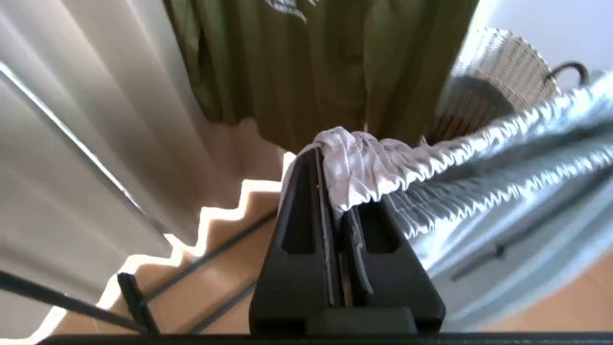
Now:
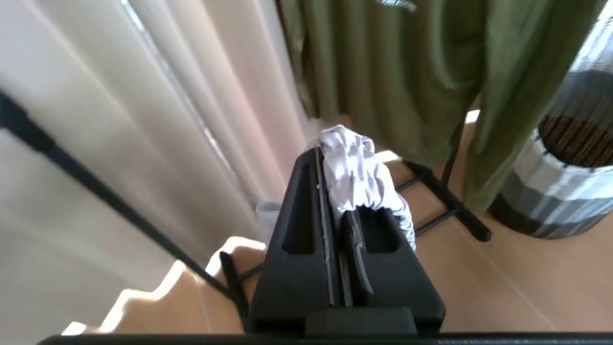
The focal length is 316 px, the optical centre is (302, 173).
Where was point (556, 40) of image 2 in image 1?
[432, 60]
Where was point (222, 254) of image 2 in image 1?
[122, 276]
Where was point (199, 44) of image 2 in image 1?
[56, 44]
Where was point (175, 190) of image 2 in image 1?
[49, 214]
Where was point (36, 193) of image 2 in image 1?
out of view
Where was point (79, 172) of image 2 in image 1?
out of view
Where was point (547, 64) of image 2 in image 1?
[427, 81]
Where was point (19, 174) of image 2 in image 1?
out of view
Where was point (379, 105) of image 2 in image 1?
[280, 113]
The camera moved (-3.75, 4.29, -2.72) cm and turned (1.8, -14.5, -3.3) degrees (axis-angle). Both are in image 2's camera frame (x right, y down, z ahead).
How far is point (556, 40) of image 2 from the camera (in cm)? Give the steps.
In image 1: (432, 60)
Lens distortion: small
With the camera's turn undone = (432, 60) rotated by (-1.8, 14.5, 3.3) degrees = (544, 66)
Parallax in y = 66 - 40 = 26 px
Pixels from centre = 66 - 173 = -107 px
Depth = (focal length · move down - pixels from centre · move ahead) / parallax = (316 · 4.29 - (-107) · (-2.72)) / 26 = (1355.64 - 291.04) / 26 = 1064.6 / 26 = 40.9 cm
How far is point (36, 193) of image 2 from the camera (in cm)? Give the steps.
In image 1: out of view, so can't triangulate
Estimated depth ≈ 64.1 cm
